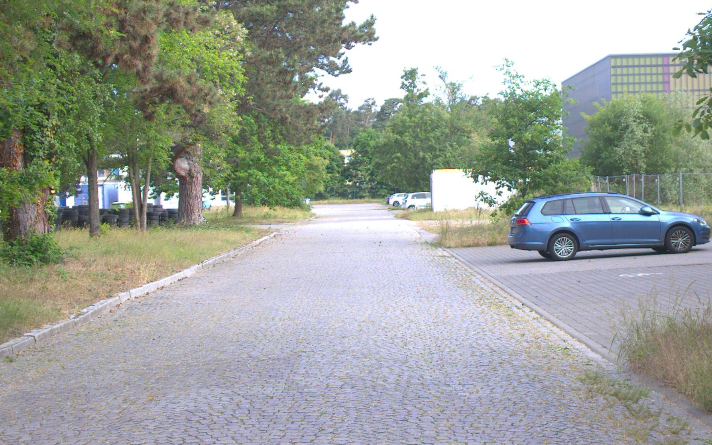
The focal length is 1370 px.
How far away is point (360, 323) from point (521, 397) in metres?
6.30

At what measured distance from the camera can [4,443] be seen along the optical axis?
29.1 feet

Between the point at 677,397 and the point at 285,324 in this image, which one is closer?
the point at 677,397

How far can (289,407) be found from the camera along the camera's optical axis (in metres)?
9.88

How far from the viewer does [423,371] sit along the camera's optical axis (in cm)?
1206

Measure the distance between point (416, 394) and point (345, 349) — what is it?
3215mm

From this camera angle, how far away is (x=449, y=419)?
30.7ft

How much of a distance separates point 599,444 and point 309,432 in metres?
1.85

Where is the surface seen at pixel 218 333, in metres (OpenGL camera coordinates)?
(-1.60, -1.28, -15.93)

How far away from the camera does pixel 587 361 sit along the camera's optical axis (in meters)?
13.1

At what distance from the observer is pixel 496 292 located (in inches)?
882

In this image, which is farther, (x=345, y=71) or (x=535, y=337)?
(x=345, y=71)

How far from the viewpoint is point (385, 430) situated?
889 centimetres

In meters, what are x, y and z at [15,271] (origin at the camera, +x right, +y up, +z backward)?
(-5.30, -0.76, -21.29)

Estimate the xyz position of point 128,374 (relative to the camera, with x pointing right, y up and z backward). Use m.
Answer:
(-2.06, -1.37, -12.41)

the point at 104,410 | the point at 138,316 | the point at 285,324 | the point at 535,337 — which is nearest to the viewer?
the point at 104,410

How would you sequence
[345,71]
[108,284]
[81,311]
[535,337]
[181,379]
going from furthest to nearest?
[345,71], [108,284], [81,311], [535,337], [181,379]

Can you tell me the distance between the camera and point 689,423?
31.2 ft

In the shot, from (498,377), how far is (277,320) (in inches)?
241

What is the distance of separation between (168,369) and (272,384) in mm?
1868

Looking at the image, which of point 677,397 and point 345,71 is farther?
point 345,71

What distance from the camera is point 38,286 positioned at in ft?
66.7

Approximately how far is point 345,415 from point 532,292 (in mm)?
13111
